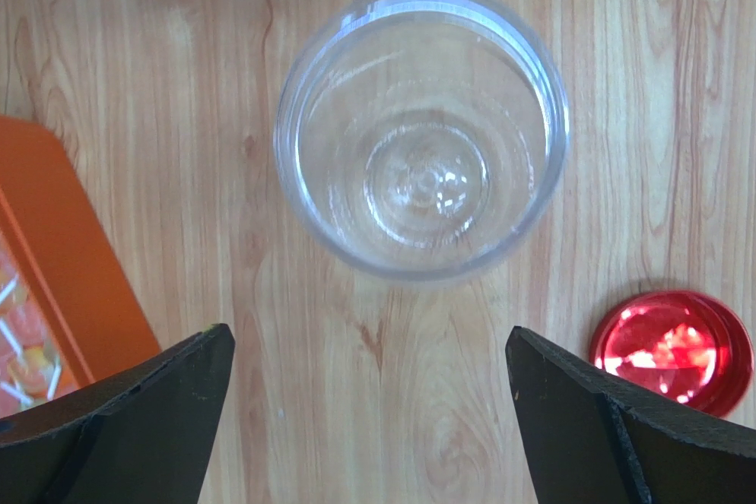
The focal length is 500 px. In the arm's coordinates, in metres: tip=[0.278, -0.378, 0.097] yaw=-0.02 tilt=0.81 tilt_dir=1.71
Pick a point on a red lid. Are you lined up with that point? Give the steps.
Red lid: at (670, 343)
Going straight down, the gripper lands at: (400, 303)
Error right in the picture ~ 0.122 m
Error up in the picture ~ -0.014 m
Picture right, in the arm's axes = (cos(yaw), sin(yaw)) = (cos(-0.02), sin(-0.02)) = (1.000, -0.020)
Picture up, in the arm's axes = (-sin(yaw), cos(yaw)) = (0.020, 1.000)
Move = error right * picture right + error up * picture up = 0.122 * (1.000, -0.020) + (-0.014) * (0.020, 1.000) = (0.122, -0.016) m
Target = tip + move = (0.278, -0.378) + (0.122, -0.016) = (0.400, -0.394) m
Length of the move = sqrt(0.122**2 + (-0.016)**2) = 0.123 m
Lined up (within 0.02 m)? 0.123 >= 0.02, so no
